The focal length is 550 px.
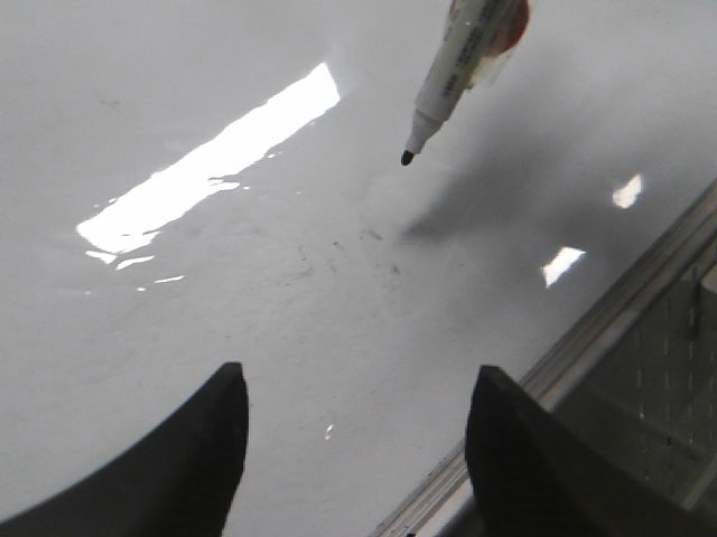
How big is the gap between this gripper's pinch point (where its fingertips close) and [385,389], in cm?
12.4

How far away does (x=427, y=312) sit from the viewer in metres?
0.252

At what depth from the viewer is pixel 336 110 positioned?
0.278 metres

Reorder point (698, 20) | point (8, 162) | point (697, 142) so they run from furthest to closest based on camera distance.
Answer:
point (698, 20) → point (697, 142) → point (8, 162)

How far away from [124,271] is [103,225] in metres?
0.023

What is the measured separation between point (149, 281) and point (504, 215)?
0.556 feet

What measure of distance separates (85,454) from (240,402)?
0.141 meters

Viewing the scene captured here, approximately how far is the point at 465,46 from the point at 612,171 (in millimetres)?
146

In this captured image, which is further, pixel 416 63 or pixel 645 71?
pixel 645 71

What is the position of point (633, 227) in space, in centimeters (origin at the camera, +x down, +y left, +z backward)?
(-1.0, -14.3, -29.0)

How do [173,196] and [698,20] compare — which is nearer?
[173,196]

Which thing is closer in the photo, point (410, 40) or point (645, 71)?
point (410, 40)

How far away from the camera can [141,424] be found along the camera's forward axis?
214mm

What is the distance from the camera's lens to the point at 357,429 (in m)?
0.228

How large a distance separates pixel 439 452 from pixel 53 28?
26.1 cm

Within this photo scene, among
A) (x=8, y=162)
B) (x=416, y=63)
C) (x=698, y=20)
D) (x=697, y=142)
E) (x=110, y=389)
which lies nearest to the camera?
(x=110, y=389)

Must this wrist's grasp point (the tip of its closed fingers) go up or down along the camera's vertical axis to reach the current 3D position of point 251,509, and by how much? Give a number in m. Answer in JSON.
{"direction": "down", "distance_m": 0.067}

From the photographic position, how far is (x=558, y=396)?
0.802 ft

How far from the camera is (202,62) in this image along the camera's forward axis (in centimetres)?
27.2

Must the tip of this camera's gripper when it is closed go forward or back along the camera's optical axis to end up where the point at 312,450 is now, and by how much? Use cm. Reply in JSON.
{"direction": "forward", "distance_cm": 10.6}

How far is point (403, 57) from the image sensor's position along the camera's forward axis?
0.975 feet

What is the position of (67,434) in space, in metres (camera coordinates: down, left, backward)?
(0.071, 0.109, -0.209)

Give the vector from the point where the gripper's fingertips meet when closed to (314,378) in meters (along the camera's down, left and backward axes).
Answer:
(0.023, 0.018, -0.115)

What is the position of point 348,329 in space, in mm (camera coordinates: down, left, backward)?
(37, 4, -242)

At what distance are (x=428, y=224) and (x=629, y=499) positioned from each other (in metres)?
0.202

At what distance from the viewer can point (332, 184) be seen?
0.264 metres

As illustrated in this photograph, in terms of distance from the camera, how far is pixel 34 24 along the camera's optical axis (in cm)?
26.1
